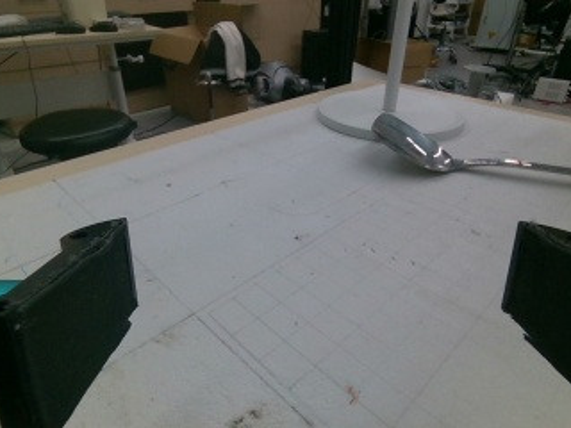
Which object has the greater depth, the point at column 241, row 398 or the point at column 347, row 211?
point at column 347, row 211
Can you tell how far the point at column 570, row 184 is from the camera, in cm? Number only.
39.9
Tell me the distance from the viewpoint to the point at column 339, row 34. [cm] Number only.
156.6
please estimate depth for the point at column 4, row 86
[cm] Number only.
166.6
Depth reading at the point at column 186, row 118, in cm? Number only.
253.1
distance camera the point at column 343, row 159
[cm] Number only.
44.4
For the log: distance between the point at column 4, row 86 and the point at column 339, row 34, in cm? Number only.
146.4
